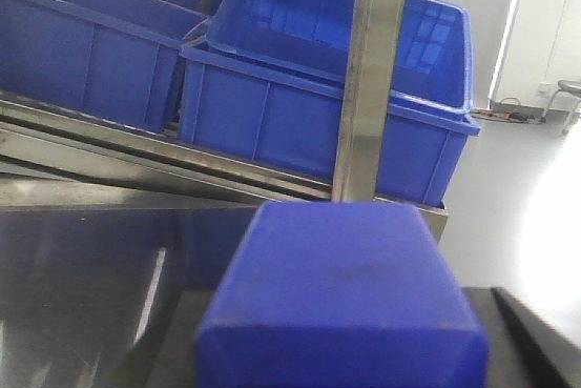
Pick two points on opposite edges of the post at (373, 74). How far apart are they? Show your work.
True span ≈ 6.4 cm
Edges: (346, 70), (392, 77)
Span in the image = √((392 - 346)² + (77 - 70)²) = 47 px
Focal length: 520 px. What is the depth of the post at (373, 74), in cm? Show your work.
Depth = focal length · true span / span in the image = 520 · 6.4 / 47 = 70.8 cm
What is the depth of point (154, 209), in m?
0.73
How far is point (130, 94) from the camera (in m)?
0.87
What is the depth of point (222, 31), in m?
0.84
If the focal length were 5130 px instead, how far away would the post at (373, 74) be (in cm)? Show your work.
Depth = focal length · true span / span in the image = 5130 · 6.4 / 47 = 698.6 cm
